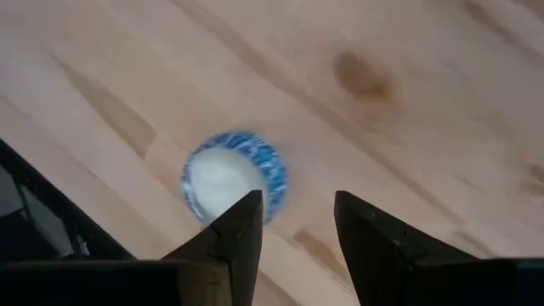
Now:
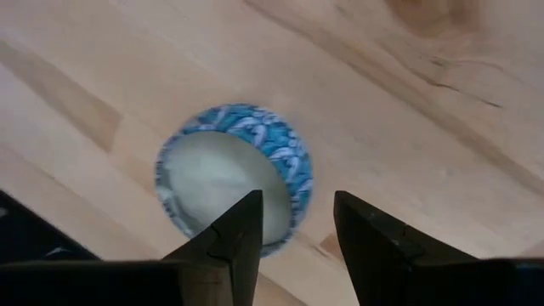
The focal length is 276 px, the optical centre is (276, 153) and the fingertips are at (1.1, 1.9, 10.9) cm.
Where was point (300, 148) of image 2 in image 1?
[278, 163]
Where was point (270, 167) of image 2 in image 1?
[256, 174]
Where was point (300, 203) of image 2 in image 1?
[276, 198]
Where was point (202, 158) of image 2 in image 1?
[215, 166]
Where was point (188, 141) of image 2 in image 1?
[206, 153]
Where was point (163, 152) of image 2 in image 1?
[189, 159]
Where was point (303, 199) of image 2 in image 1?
[279, 196]
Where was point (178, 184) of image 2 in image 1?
[196, 182]
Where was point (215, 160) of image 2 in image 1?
[223, 167]
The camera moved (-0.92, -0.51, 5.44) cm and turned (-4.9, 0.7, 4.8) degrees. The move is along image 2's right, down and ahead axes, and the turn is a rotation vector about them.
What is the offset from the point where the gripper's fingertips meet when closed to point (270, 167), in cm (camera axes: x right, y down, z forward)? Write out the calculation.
In image 1: (256, 174)
Lens distortion: small
Corrected for the turn = (256, 174) rotated by (4.9, -0.7, -4.8) degrees = (254, 152)
Shift in x = 254 - 270 = -16 px
Pixels from centre = 254 - 276 = -22 px
Depth = (focal length · move right - pixels from centre · move ahead) / shift = (276 · (-0.92) - (-22) · 5.44) / (-16) = (-253.92 - (-119.68)) / (-16) = -134.24 / (-16) = 8.4 cm
Right of the camera = (x - centre x) · depth / focal length = (270 - 276) · 8.4 / 276 = -0.2 cm
Down from the camera = (y - centre y) · depth / focal length = (167 - 153) · 8.4 / 276 = 0.4 cm
Offset = (right, down, depth) - fingertips = (-0.2, 0.4, 8.4) - (1.1, 1.9, 10.9) = (-1.3, -1.5, -2.5) cm
Between the fingers? no
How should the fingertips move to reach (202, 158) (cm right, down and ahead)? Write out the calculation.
In image 1: (215, 166)
Lens distortion: small
Corrected for the turn = (215, 166) rotated by (4.9, -0.7, -4.8) degrees = (212, 148)
Shift in x = 212 - 202 = 10 px
Pixels from centre = 212 - 276 = -64 px
Depth = (focal length · move right - pixels from centre · move ahead) / shift = (276 · (-0.92) - (-64) · 5.44) / 10 = (-253.92 - (-348.16)) / 10 = 94.24 / 10 = 9.4 cm
Right of the camera = (x - centre x) · depth / focal length = (202 - 276) · 9.4 / 276 = -2.5 cm
Down from the camera = (y - centre y) · depth / focal length = (158 - 153) · 9.4 / 276 = 0.2 cm
Offset = (right, down, depth) - fingertips = (-2.5, 0.2, 9.4) - (1.1, 1.9, 10.9) = (-3.6, -1.7, -1.5) cm
Between the fingers? no
